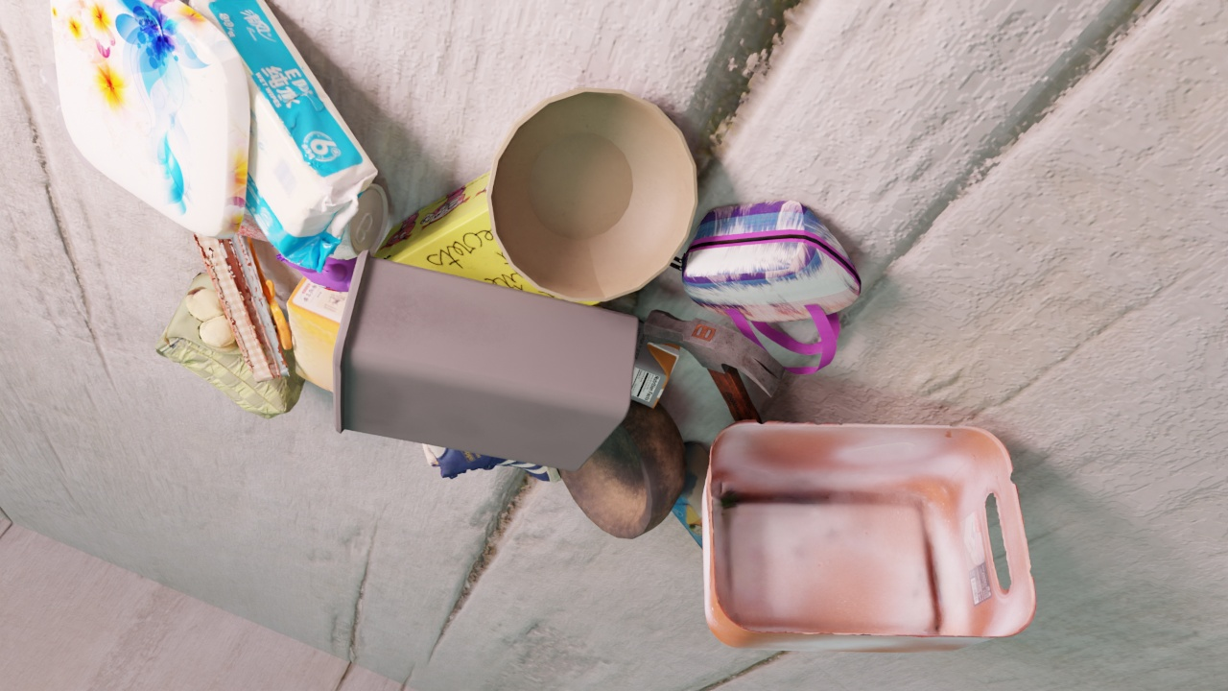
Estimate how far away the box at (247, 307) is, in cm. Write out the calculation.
Edge pixels: (220, 238), (277, 378)
True size parallel to the image plane ≈ 15.8 cm
Apparent size = √((277 − 220)² + (378 − 238)²) = 151 px
Focal length ≈ 880 px
Depth = focal length × true size / apparent size = 880 × 15.8 / 151 = 92.1 cm
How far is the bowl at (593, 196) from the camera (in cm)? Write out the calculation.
Edge pixels: (591, 90), (591, 302)
True size parallel to the image plane ≈ 15.4 cm
Apparent size = 302 − 90 = 212 px
Depth = focal length × true size / apparent size = 880 × 15.4 / 212 = 63.9 cm
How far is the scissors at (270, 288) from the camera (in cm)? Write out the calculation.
Edge pixels: (252, 239), (289, 350)
True size parallel to the image plane ≈ 12.4 cm
Apparent size = √((289 − 252)² + (350 − 239)²) = 117 px
Depth = focal length × true size / apparent size = 880 × 12.4 / 117 = 93.3 cm
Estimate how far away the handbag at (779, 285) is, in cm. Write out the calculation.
Edge pixels: (698, 226), (839, 329)
True size parallel to the image plane ≈ 14.1 cm
Apparent size = √((839 − 698)² + (329 − 226)²) = 175 px
Depth = focal length × true size / apparent size = 880 × 14.1 / 175 = 70.9 cm
